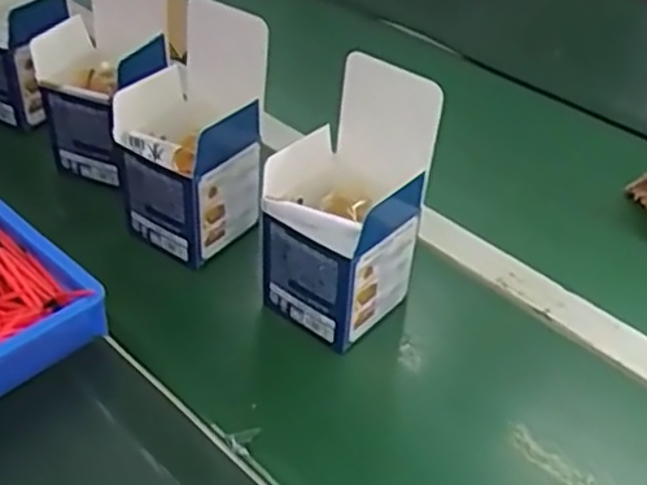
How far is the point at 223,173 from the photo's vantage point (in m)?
0.608

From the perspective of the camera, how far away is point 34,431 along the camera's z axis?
0.529 meters

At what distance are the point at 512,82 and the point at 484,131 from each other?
0.236 ft

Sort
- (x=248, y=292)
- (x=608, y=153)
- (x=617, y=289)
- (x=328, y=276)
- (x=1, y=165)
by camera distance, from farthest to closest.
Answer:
(x=608, y=153) → (x=617, y=289) → (x=1, y=165) → (x=248, y=292) → (x=328, y=276)

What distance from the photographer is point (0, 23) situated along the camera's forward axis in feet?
2.455

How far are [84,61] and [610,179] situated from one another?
69.3 cm

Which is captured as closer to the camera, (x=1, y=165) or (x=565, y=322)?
(x=565, y=322)

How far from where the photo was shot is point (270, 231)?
0.571 meters

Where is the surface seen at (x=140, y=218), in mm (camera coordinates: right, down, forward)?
(-149, -20, 654)

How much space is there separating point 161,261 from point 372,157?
22.0 cm

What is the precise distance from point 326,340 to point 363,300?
0.137 ft

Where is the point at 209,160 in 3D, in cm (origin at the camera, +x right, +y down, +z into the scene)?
(-9.1, -6.6, 64.0)

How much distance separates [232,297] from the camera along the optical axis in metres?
0.634

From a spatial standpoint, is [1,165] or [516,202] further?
[516,202]

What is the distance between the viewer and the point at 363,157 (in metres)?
0.573

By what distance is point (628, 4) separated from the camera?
1000 millimetres

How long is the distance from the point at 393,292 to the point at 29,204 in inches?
14.88

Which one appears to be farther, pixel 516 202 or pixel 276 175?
pixel 516 202

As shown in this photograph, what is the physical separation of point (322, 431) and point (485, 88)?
0.559 m

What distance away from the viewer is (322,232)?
54.0 centimetres

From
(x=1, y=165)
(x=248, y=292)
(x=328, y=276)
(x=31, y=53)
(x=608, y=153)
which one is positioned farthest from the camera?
(x=608, y=153)

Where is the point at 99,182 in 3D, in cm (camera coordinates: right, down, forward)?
(-19.6, -5.3, 70.0)

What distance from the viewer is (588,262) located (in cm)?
107.4
